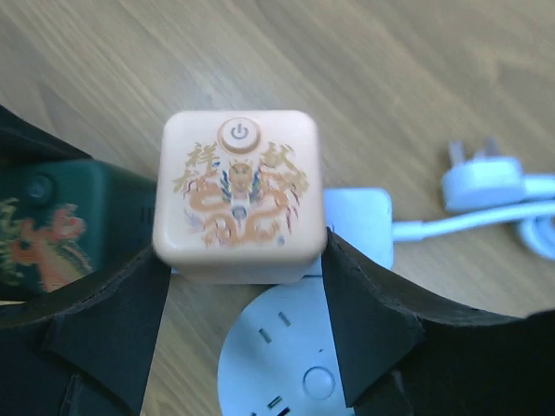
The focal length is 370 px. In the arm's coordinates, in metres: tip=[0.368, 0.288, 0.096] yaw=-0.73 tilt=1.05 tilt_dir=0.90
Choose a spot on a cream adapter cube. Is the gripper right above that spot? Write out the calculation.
Cream adapter cube: pixel (239, 220)
Spot straight below the gripper: (245, 242)
Offset right in the image: about 0.003 m
Offset up in the image: about 0.005 m
Image right, in the arm's axes = (cos(yaw), sin(yaw)) = (cos(-0.73), sin(-0.73)) = (0.745, -0.667)
Image up, in the arm's axes = (-sin(yaw), cos(yaw)) = (0.667, 0.745)
Move = offset right * image right + offset up * image up = 0.003 * (0.745, -0.667) + 0.005 * (0.667, 0.745) = (0.006, 0.002) m
Goal = tip + move = (0.368, 0.288) + (0.006, 0.002) = (0.374, 0.290) m
Length of the move = sqrt(0.006^2 + 0.002^2) = 0.006 m
Lined up (within 0.02 m)? 0.006 < 0.02, so yes
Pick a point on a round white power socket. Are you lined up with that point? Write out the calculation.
Round white power socket: pixel (278, 369)
Spot straight below the gripper: (245, 242)
Offset right in the image: about 0.009 m
Offset up in the image: about -0.061 m
Image right, in the arm's axes = (cos(yaw), sin(yaw)) = (cos(-0.73), sin(-0.73)) = (0.745, -0.667)
Image up, in the arm's axes = (-sin(yaw), cos(yaw)) = (0.667, 0.745)
Move = offset right * image right + offset up * image up = 0.009 * (0.745, -0.667) + (-0.061) * (0.667, 0.745) = (-0.034, -0.051) m
Goal = tip + move = (0.368, 0.288) + (-0.034, -0.051) = (0.334, 0.237) m
Length of the move = sqrt((-0.034)^2 + (-0.051)^2) = 0.061 m
Lined up (within 0.02 m)? 0.061 >= 0.02, so no
